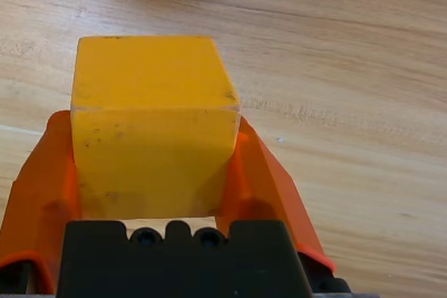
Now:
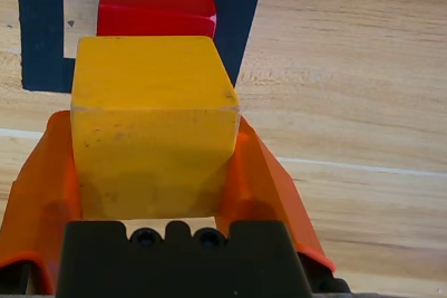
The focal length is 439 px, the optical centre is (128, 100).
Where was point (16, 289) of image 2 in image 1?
on the gripper
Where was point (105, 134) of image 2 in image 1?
moved
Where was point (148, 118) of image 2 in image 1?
moved
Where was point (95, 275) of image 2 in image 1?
on the gripper
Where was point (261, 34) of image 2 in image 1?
out of view
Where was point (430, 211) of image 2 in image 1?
hidden
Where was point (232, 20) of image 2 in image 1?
out of view
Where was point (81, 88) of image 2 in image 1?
moved
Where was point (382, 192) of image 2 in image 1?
hidden
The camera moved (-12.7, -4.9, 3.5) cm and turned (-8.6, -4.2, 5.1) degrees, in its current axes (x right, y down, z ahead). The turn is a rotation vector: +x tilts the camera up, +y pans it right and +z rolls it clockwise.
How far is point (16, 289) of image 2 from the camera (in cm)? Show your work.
Match in image 1: it moves with the camera, so can't triangulate
Depth ~ 8.1 cm
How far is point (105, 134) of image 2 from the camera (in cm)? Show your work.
Match in image 1: it moved, so can't triangulate
Depth ~ 11.1 cm
